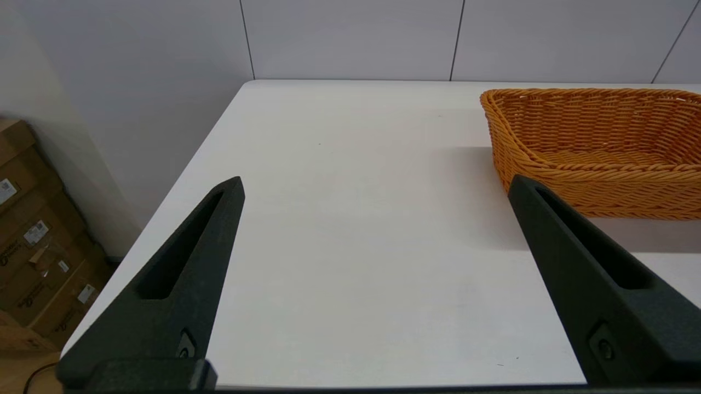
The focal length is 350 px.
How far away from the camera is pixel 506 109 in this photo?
49.8 centimetres

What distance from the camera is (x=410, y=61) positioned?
69.9 cm

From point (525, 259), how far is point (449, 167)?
0.561ft

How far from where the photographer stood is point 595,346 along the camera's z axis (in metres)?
0.080

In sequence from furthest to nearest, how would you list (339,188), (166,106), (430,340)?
(166,106) → (339,188) → (430,340)

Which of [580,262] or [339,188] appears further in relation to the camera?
[339,188]

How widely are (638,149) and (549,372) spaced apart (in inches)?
16.98

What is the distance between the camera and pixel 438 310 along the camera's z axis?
320mm

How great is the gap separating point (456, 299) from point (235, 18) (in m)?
0.624

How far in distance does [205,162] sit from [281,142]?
0.371 ft

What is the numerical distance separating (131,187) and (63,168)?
9.30 inches

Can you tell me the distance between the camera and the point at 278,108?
62.0cm

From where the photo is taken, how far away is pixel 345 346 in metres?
0.292

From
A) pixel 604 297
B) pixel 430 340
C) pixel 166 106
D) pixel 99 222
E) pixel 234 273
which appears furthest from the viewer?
pixel 99 222

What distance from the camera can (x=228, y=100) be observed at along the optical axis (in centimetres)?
76.4

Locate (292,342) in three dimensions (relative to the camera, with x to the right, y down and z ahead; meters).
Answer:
(-0.053, 0.117, 0.294)

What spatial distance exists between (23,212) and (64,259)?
20.8 cm

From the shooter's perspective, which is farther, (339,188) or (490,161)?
(490,161)

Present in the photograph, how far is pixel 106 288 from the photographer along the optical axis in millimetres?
323

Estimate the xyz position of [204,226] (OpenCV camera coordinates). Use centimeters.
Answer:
(-4.1, 0.7, 9.6)

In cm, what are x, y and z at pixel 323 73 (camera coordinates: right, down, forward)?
(-6.6, -26.1, 71.8)

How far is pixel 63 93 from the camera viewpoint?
83.1 centimetres
